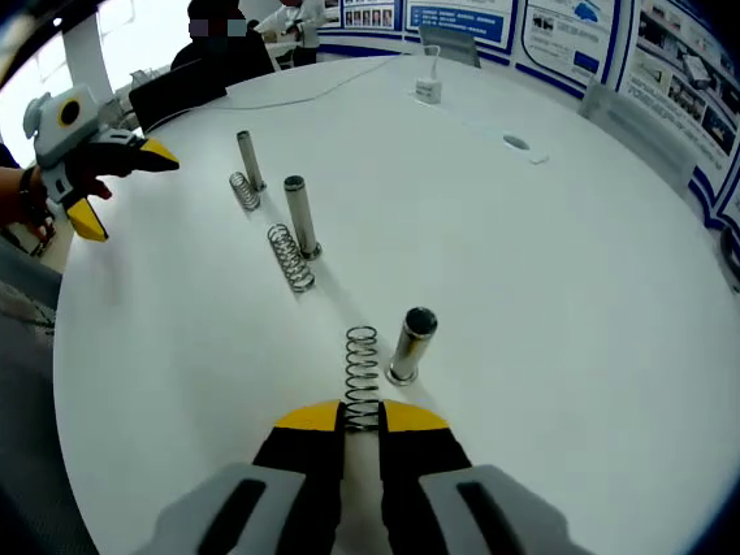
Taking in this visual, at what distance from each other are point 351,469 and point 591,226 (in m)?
0.293

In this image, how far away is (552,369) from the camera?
0.131m

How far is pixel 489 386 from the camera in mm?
128

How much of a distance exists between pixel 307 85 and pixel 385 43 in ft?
8.933

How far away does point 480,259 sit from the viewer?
0.588 feet

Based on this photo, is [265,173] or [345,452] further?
[265,173]

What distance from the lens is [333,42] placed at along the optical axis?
2702 mm

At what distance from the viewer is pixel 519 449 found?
10.6cm

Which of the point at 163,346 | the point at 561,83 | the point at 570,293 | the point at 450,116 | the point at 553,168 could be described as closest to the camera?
the point at 163,346

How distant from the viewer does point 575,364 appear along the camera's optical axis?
0.131 meters

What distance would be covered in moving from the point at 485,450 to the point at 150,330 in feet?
0.702

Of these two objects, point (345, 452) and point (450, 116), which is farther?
point (450, 116)

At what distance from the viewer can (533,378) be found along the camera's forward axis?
129mm

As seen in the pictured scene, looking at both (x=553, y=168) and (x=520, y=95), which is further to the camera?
(x=520, y=95)

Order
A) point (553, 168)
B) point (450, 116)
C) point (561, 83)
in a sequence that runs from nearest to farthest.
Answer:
1. point (553, 168)
2. point (450, 116)
3. point (561, 83)

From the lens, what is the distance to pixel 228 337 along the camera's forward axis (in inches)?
5.58

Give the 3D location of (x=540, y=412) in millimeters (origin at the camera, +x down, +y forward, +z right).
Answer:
(75, 117, 94)

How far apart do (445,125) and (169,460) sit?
433 mm

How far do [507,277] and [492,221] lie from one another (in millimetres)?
56

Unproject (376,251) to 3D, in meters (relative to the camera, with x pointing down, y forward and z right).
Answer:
(-0.017, 0.181, 0.004)

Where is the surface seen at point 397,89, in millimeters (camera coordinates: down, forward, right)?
(-356, 429, 54)

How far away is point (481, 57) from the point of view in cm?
151.8

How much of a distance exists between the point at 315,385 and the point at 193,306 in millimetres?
98
